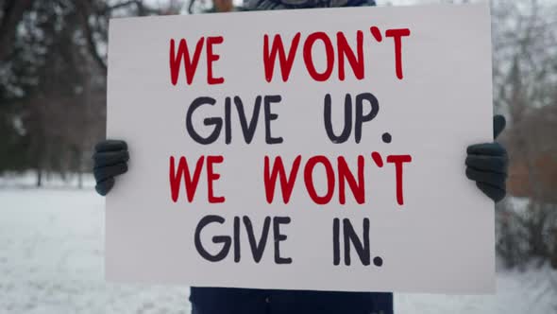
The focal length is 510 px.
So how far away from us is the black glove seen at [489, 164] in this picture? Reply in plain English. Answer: The camera is separated from the black glove seen at [489, 164] by 788 millimeters.
